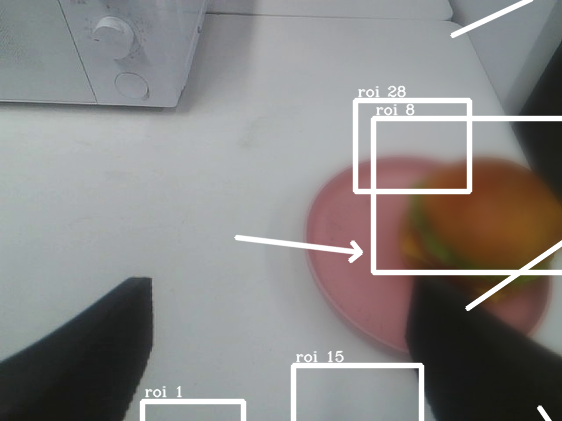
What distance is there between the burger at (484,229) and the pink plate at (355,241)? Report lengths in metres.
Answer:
0.124
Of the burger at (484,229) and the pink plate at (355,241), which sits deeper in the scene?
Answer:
pink plate
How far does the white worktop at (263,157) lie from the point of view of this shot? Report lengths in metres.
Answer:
0.484
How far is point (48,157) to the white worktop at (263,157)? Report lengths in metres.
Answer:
0.233
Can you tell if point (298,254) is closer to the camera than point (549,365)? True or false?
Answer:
False.
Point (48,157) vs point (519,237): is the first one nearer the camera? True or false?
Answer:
False.
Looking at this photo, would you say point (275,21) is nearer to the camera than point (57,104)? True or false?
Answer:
False.
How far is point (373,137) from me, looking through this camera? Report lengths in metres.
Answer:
0.508
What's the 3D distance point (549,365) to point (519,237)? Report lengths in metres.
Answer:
0.251
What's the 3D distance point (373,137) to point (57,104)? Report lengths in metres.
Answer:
0.382
